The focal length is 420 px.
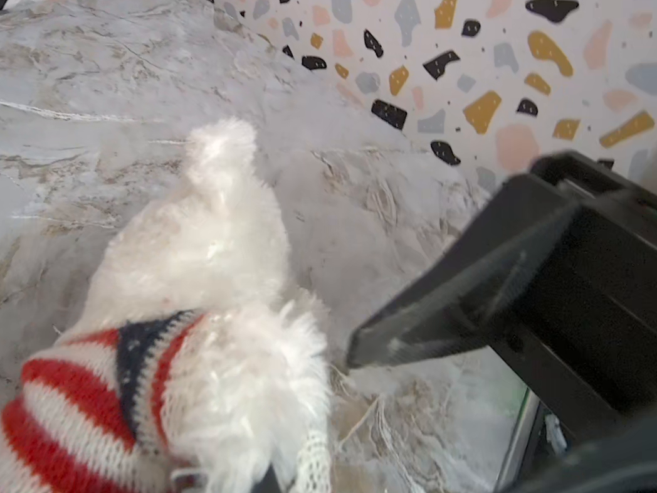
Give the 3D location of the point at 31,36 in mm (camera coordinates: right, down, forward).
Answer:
(-364, -243, 447)

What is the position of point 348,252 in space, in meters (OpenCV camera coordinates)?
(0.015, 0.006, 0.446)

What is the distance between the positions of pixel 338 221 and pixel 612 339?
12.65 inches

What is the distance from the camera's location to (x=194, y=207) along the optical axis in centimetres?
16.7

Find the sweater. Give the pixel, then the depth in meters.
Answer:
(61, 424), 0.092 meters

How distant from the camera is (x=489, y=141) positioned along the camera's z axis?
0.66 meters

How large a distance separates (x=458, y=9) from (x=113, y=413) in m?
0.64

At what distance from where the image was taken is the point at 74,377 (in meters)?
0.10

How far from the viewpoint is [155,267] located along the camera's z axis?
5.94 inches

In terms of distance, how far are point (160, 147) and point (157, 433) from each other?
0.39m

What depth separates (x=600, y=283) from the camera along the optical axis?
0.503 ft

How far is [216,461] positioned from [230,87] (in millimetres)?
523

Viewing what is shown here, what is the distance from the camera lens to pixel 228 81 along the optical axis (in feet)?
1.76

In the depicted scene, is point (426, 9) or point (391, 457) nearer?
point (391, 457)

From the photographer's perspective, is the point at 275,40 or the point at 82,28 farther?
the point at 275,40

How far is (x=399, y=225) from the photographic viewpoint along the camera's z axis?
0.50 meters

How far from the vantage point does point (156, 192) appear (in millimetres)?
391

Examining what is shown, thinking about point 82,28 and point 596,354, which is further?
point 82,28
